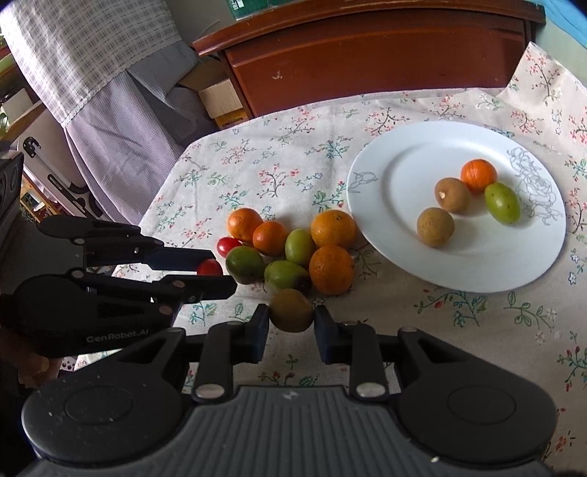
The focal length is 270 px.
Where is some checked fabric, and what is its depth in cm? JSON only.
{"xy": [91, 73], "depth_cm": 35.9}
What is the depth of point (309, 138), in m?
0.33
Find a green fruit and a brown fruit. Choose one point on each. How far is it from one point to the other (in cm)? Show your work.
Green fruit: pixel (502, 203), depth ≈ 15.5 cm
Brown fruit: pixel (291, 310), depth ≈ 14.0 cm
Gap in the image plane ≈ 16.9 cm
Depth gap = 15.5 − 14.0 = 1.5 cm
Total distance = √(gap in the image plane² + depth gap²) = √(16.9² + 1.5²) = 17.0 cm
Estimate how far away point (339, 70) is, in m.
0.31
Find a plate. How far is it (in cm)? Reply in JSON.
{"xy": [396, 205], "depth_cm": 21.3}
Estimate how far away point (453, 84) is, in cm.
27.9
